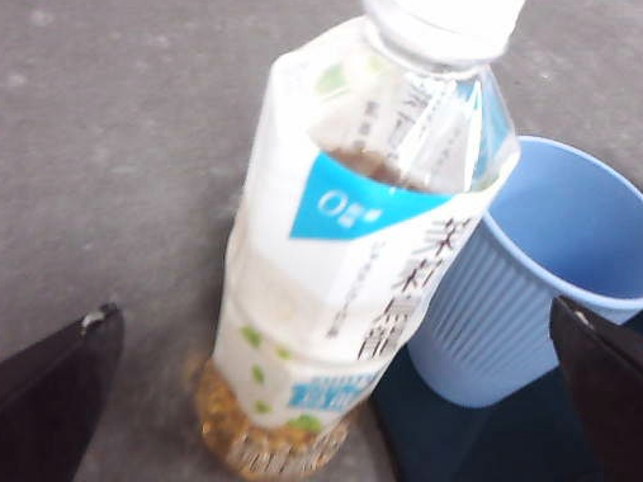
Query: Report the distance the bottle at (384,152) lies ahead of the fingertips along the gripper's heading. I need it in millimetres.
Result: 15
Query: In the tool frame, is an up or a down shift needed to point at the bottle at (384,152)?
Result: up
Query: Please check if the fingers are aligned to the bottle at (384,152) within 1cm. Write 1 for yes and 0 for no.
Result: 0
